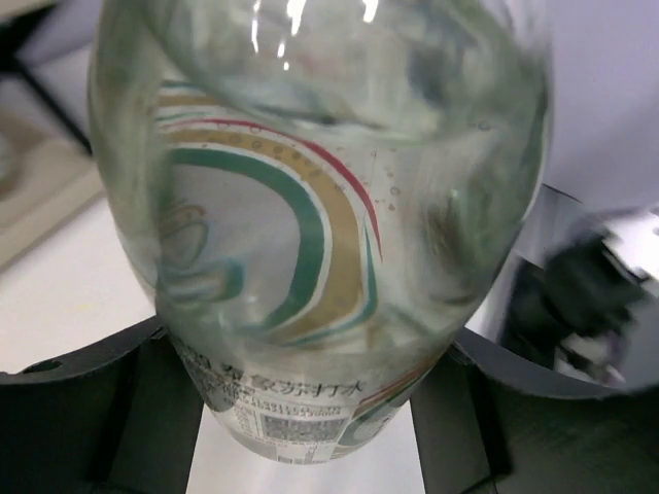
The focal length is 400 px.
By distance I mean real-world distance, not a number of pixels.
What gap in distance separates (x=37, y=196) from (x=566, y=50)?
0.650 metres

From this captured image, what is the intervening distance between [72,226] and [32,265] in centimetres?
5.6

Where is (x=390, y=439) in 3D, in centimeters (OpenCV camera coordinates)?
(5.8, 17.7, 37.2)

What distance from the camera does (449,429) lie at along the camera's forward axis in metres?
0.088

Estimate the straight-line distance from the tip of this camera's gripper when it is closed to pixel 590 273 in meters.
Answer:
0.323

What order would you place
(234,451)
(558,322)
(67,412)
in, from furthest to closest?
1. (558,322)
2. (234,451)
3. (67,412)

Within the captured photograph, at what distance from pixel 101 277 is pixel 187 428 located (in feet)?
1.149

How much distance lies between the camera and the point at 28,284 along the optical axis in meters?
0.385

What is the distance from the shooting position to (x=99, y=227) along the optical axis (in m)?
0.437

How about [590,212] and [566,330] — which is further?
[590,212]

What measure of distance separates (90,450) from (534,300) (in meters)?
0.461

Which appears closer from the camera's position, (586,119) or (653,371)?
(653,371)

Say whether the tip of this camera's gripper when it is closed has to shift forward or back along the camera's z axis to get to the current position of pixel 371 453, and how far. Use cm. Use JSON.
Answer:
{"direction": "forward", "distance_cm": 21.3}

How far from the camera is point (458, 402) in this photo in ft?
0.272

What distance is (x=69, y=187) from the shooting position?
0.427 meters

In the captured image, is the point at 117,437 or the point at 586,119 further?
the point at 586,119

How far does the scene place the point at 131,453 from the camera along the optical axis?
8.0 centimetres

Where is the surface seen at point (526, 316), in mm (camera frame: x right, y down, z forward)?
(224, 75, 451)

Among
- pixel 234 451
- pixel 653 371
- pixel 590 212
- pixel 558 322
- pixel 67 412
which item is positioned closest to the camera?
pixel 67 412

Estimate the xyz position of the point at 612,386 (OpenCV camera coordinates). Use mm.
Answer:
(324, 156, 454)

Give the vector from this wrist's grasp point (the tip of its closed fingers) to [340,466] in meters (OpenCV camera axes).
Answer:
(0.017, 0.172, 0.200)

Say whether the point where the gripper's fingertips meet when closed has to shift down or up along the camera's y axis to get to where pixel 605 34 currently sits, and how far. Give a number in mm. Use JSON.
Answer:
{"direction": "up", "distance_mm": 280}

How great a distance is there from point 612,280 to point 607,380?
174 millimetres

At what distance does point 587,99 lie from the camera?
54.1 centimetres

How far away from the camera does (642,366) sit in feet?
1.587

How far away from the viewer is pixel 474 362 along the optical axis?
0.081 metres

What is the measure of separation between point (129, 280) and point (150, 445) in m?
0.360
